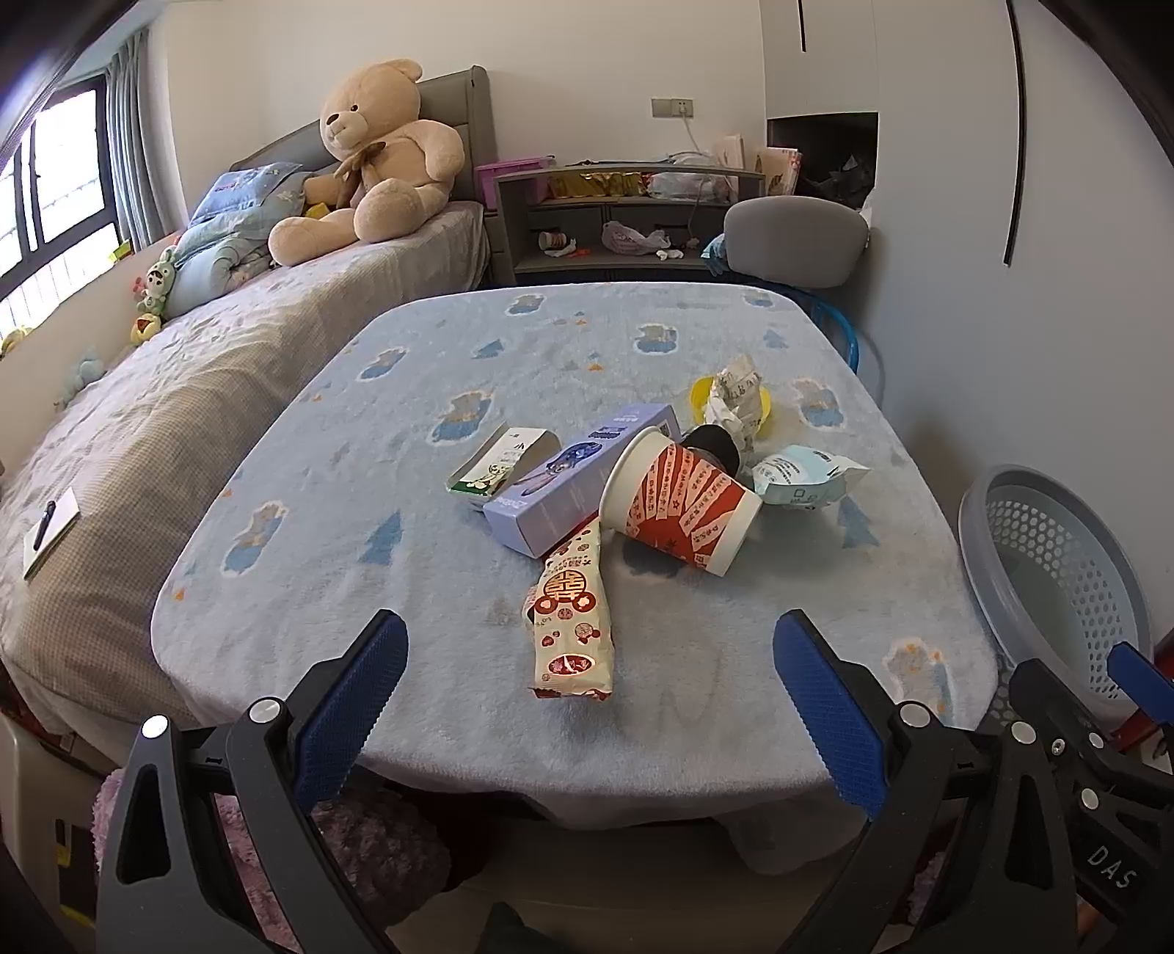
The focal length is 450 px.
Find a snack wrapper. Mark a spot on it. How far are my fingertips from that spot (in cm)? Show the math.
Where the fingertips would meet: at (589, 619), depth ≈ 13.1 cm
Snack wrapper: at (564, 610), depth ≈ 21.0 cm
Ahead = object depth - fingertip depth = 21.0 - 13.1 = 7.9 cm
Right of the fingertips ≈ -1.2 cm
Down from the fingertips ≈ 1.7 cm
Straight-line distance = √(ahead² + right² + down²) = √(7.9² + (-1.2)² + 1.7²) = 8.2 cm
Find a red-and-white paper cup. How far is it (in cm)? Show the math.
Pixel: (666, 498)
Edge pixels: (614, 469), (744, 534)
Apparent span = √((744 - 614)² + (534 - 469)²) = 145 px
Physical span ≈ 8.0 cm
Depth = focal length · physical span / apparent span = 450 · 8.0 / 145 = 24.8 cm
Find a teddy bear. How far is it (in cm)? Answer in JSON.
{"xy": [397, 170], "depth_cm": 114.9}
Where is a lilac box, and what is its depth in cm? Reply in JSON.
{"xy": [540, 508], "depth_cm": 26.4}
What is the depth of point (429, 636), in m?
0.249
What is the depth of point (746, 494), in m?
0.243
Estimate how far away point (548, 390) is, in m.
0.434
